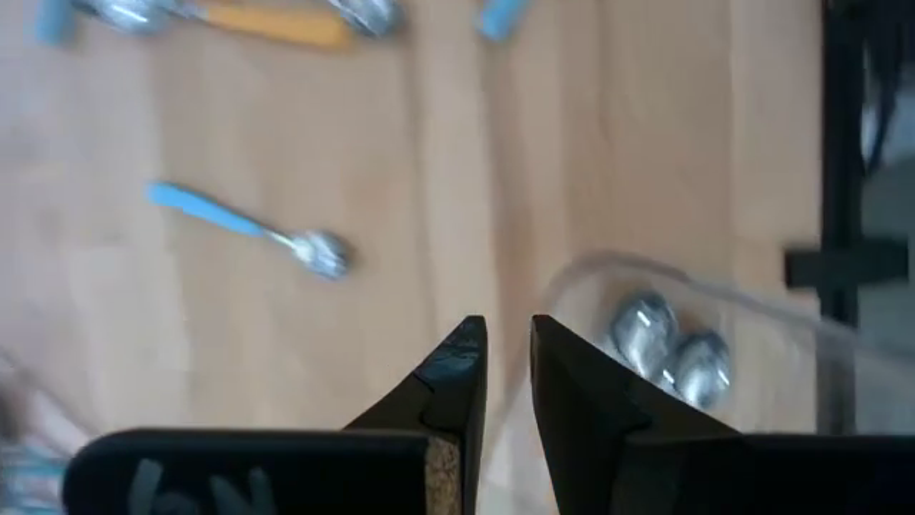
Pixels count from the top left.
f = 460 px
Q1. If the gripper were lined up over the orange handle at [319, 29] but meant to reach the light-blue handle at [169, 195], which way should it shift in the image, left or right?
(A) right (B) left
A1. (B) left

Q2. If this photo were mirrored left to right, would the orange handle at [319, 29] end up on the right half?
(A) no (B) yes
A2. (B) yes

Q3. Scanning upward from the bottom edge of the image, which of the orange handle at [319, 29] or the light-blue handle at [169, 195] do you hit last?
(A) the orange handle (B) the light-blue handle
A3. (A) the orange handle

